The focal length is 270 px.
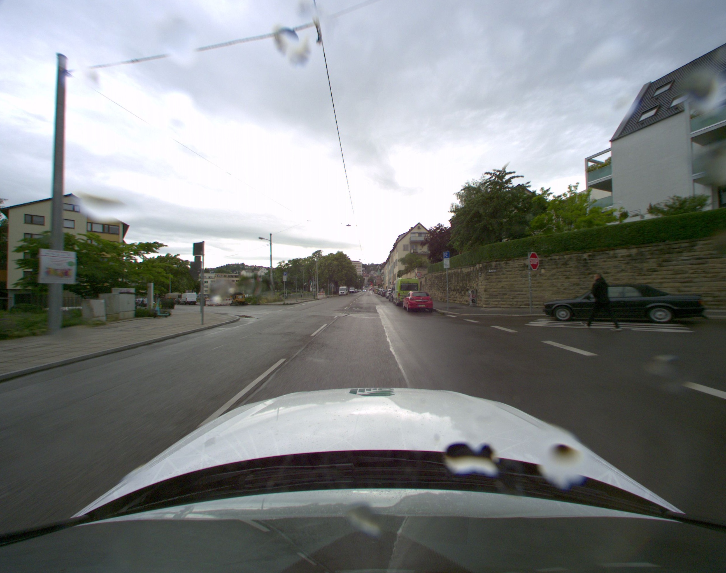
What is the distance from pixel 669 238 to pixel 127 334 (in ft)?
73.9

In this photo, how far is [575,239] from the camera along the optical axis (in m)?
14.6

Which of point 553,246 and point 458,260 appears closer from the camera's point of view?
point 553,246

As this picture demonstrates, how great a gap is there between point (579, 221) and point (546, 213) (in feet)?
7.68

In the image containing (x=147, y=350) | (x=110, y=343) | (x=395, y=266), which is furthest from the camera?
(x=395, y=266)

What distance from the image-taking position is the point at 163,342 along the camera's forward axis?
347 inches

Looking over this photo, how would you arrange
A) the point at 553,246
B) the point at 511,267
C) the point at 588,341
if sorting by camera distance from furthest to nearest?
the point at 511,267 → the point at 553,246 → the point at 588,341

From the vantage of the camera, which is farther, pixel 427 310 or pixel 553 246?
pixel 427 310

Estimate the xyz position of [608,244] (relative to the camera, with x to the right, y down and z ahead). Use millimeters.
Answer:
(12132, -1994, 13732)

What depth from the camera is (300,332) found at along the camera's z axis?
962 centimetres

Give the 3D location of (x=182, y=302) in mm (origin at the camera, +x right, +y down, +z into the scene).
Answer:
(-38664, 3615, 56520)

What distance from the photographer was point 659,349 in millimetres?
5598

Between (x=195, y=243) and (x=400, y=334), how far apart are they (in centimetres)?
1033

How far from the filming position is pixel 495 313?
47.2ft

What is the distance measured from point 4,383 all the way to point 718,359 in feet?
42.5

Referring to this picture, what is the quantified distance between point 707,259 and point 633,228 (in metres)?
2.76

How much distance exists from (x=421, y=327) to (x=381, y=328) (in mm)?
1491

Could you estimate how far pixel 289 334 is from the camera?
363 inches

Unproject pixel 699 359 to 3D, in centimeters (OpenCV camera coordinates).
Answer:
(594, 133, 487)

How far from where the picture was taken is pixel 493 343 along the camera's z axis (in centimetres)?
689

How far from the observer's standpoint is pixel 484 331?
8.52 metres

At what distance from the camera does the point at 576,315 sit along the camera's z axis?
34.2 feet
